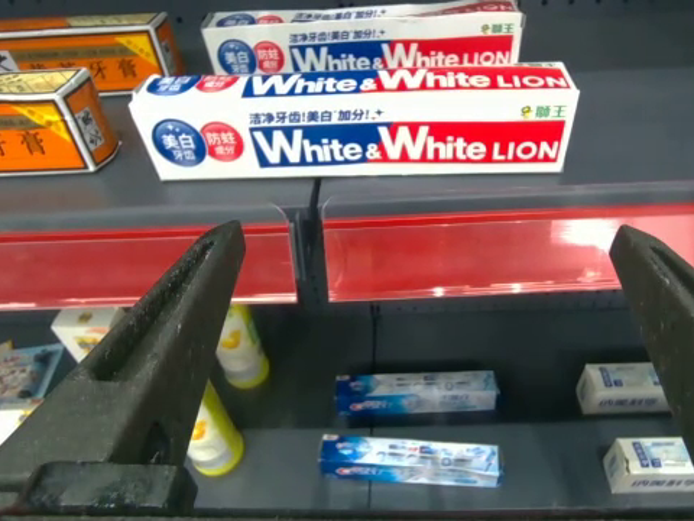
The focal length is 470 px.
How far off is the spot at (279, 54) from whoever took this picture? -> The spot at (279, 54) sits about 12.7 inches away.
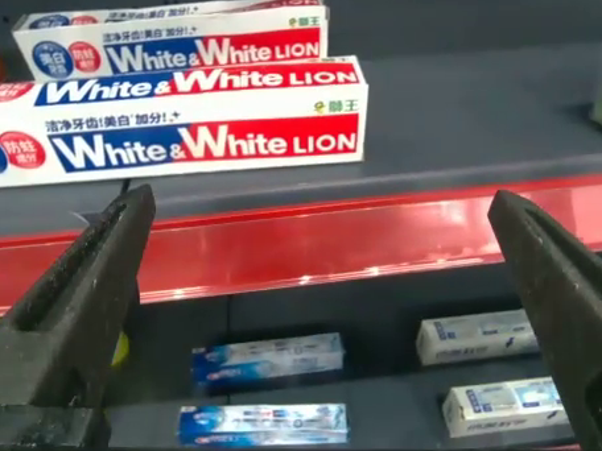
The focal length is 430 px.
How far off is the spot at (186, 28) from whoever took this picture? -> The spot at (186, 28) sits about 11.3 inches away.
